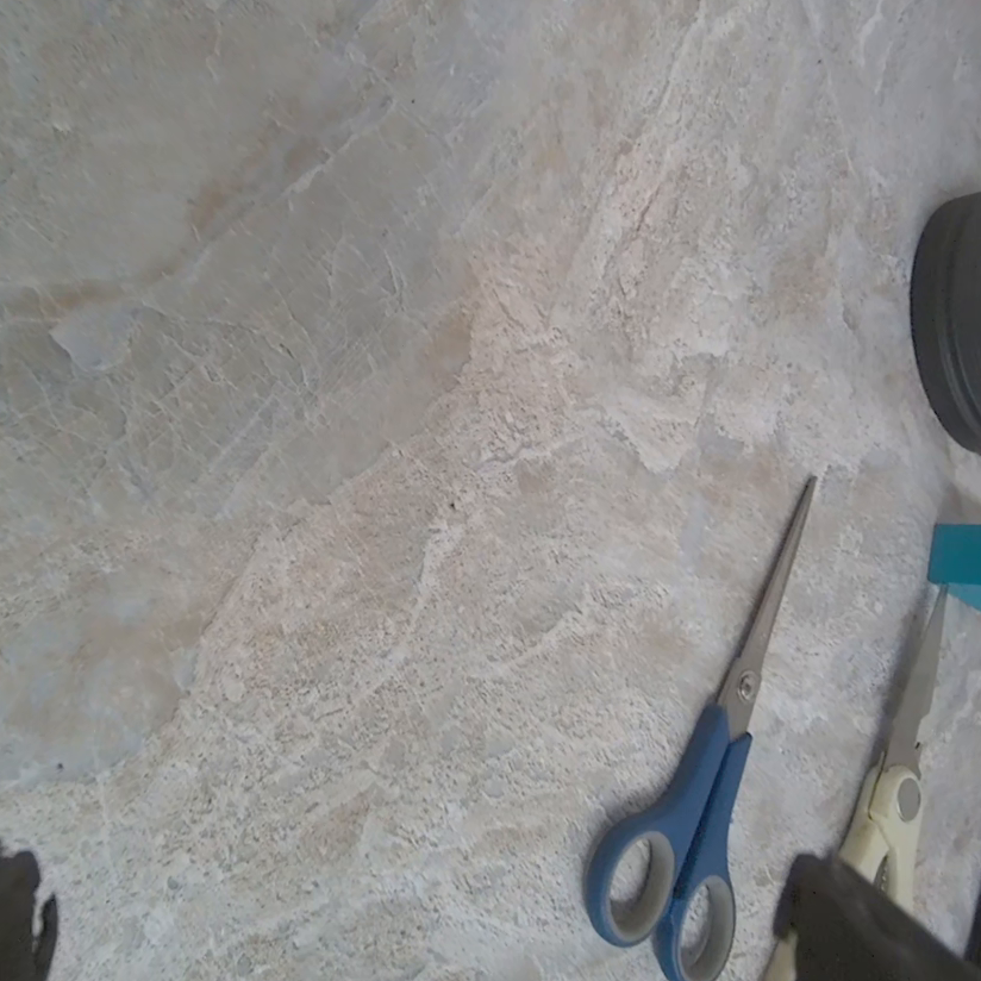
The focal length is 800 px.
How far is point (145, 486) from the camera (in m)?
0.186
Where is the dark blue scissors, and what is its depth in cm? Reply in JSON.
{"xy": [682, 828], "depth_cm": 25.3}
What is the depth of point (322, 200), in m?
0.212
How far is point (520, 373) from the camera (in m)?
0.241
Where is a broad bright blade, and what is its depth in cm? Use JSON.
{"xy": [913, 708], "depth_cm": 32.2}
